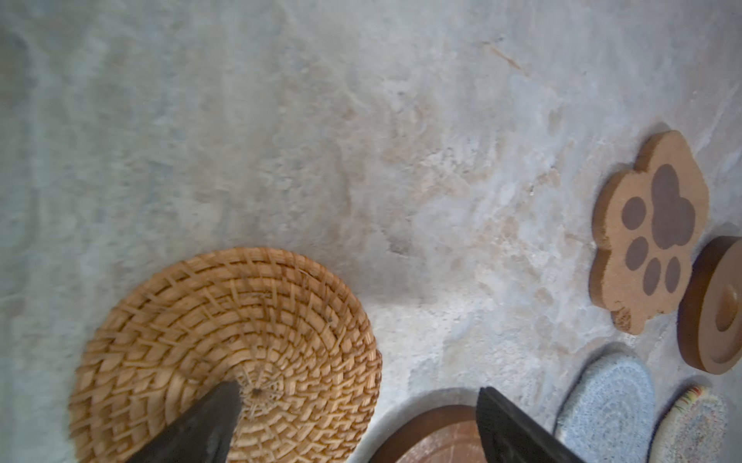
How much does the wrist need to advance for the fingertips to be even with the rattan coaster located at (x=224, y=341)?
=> 0.4in.
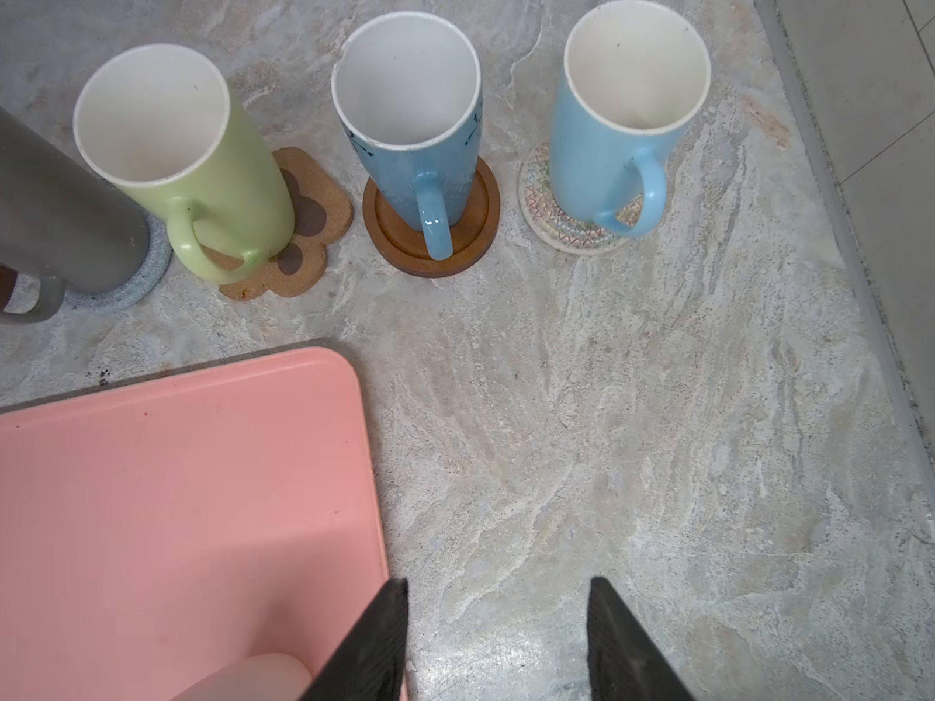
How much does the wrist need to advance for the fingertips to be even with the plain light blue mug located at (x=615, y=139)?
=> 7.4in.
